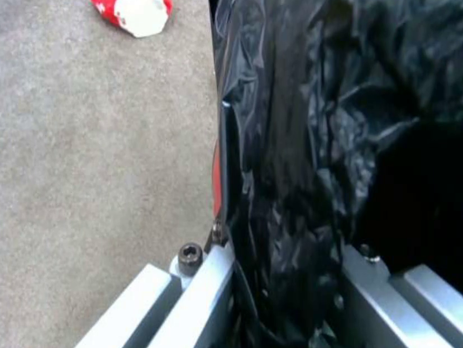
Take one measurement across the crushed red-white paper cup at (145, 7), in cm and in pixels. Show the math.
Real span ≈ 14.3 cm
Edge pixels: (103, 17), (172, 2)
Span in the image = √((172 - 103)² + (17 - 2)²) = 71 px
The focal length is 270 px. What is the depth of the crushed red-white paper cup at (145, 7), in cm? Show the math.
Distance = focal length × real span / span in the image = 270 × 14.3 / 71 = 54.4 cm
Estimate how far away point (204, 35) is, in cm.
63.1
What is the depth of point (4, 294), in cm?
33.9
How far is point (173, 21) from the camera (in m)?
0.62
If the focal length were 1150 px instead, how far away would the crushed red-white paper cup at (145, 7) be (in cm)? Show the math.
Distance = focal length × real span / span in the image = 1150 × 14.3 / 71 = 231.6 cm
